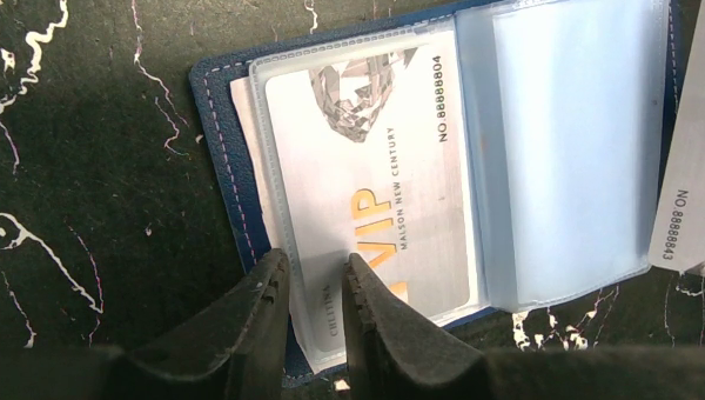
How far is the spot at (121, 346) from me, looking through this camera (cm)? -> 14 centimetres
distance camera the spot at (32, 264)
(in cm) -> 13 centimetres
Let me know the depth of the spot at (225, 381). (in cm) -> 6 centimetres
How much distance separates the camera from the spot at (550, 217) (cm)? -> 16 centimetres
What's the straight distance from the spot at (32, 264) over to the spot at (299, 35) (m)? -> 0.09 metres
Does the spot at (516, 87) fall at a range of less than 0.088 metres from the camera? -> no
